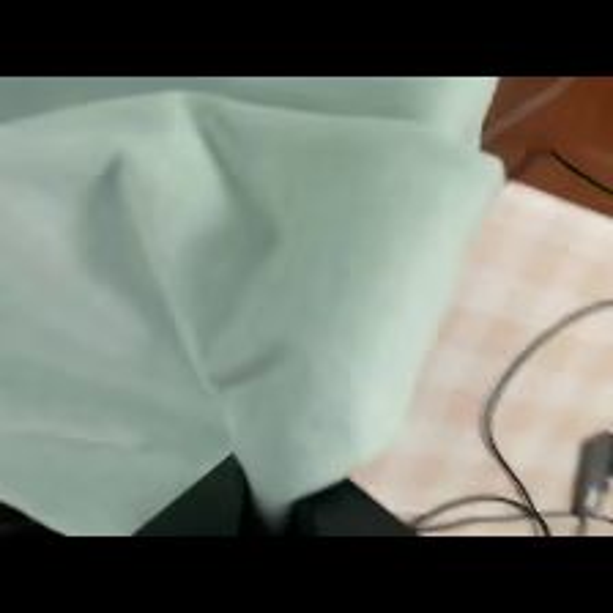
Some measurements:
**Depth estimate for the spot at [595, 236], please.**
Approx. 55.3 cm.

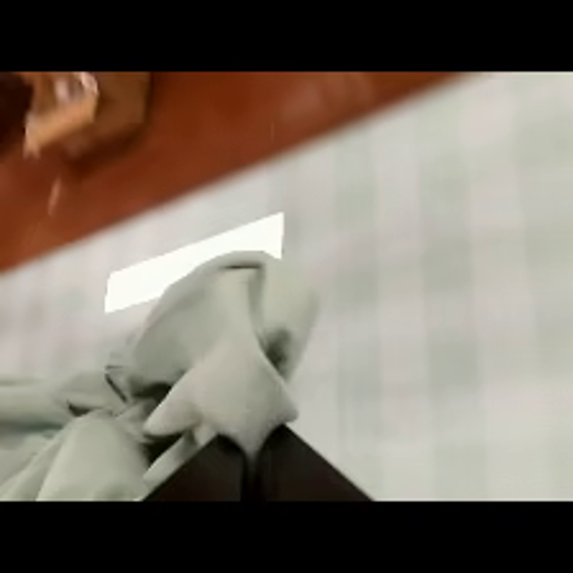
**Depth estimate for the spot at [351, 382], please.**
Approx. 47.8 cm.

